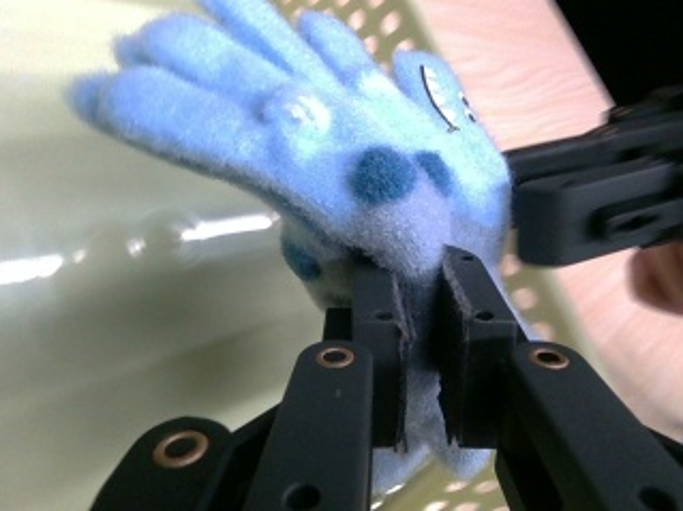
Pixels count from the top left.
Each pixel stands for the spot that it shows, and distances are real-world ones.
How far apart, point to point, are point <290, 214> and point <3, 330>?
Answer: roughly 11.0cm
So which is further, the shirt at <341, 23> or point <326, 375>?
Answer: No shirt in view, so I can't say.
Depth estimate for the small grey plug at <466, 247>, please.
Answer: I can't spot any small grey plug.
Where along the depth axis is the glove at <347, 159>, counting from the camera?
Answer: Estimated at 9.0cm.
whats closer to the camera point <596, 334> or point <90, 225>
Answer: Should be point <90, 225>.
